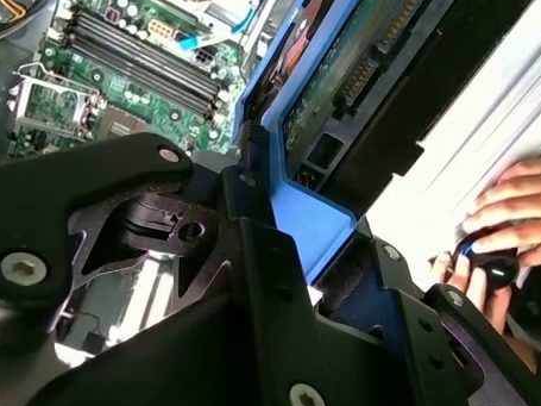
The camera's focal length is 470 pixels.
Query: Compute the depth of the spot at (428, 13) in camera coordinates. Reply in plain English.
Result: The distance between the camera and the spot at (428, 13) comes out to 0.109 m.
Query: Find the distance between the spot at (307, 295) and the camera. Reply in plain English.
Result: Measured from the camera, the spot at (307, 295) is 0.084 m away.
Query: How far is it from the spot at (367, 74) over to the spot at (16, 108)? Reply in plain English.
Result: A string stretched from the spot at (367, 74) to the spot at (16, 108) would measure 0.378 m.
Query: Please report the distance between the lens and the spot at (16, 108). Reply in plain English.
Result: Seen from the camera, the spot at (16, 108) lies at a depth of 0.403 m.
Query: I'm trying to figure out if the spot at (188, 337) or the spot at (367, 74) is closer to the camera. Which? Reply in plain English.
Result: Between the spot at (188, 337) and the spot at (367, 74), the lens is nearest to the spot at (188, 337).
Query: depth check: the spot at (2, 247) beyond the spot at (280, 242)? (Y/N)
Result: N
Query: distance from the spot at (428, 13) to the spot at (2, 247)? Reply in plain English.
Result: The distance of the spot at (428, 13) from the spot at (2, 247) is about 0.100 m.
